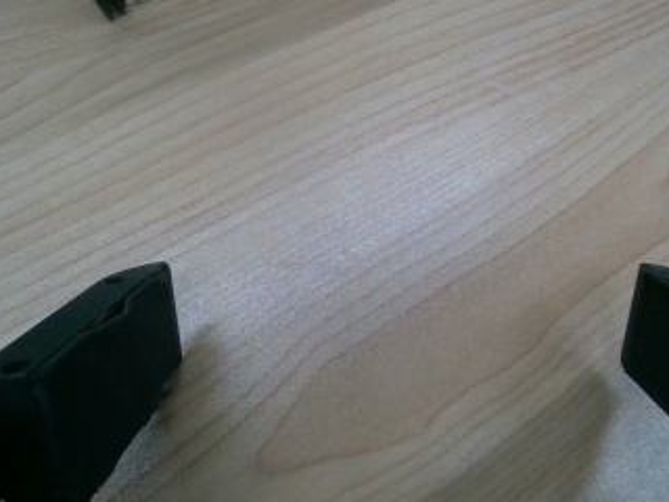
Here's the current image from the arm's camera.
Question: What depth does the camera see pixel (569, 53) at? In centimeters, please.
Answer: 14.6 centimeters

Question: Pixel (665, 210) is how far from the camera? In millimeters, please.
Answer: 119 millimeters

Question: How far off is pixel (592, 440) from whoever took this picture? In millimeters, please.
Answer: 92 millimeters

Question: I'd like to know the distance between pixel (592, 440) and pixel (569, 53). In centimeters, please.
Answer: 12.1 centimeters

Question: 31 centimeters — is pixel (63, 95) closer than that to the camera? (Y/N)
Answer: Y

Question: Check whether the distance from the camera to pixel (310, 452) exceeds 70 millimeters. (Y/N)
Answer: Y

